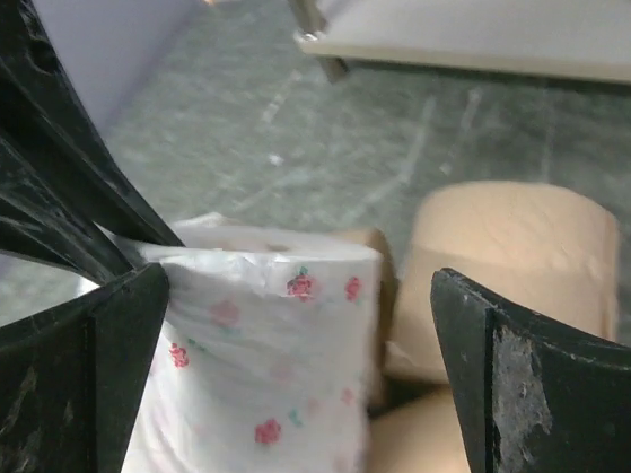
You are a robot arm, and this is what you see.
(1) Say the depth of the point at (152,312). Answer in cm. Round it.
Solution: Depth: 14 cm.
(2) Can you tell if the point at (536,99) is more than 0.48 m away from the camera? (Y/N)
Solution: N
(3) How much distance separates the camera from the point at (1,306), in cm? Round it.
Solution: The depth is 54 cm.
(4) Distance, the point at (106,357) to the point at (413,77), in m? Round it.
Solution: Estimated: 0.42 m.
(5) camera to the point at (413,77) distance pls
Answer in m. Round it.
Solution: It's roughly 0.45 m from the lens.
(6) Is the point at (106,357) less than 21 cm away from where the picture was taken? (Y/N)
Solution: Y
